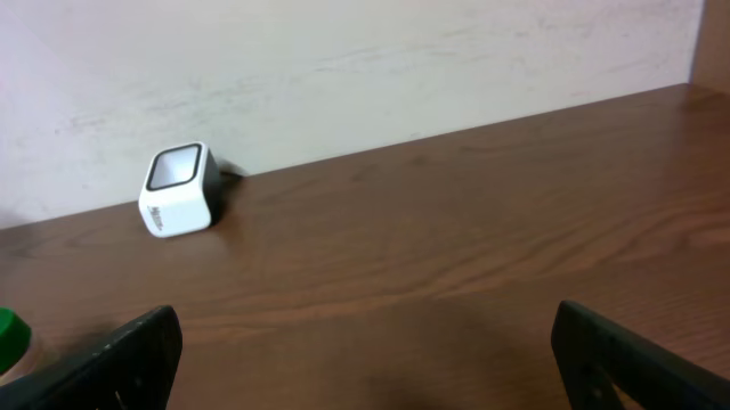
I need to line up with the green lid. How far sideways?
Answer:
About 0.258 meters to the left.
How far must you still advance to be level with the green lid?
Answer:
Around 0.137 meters forward.
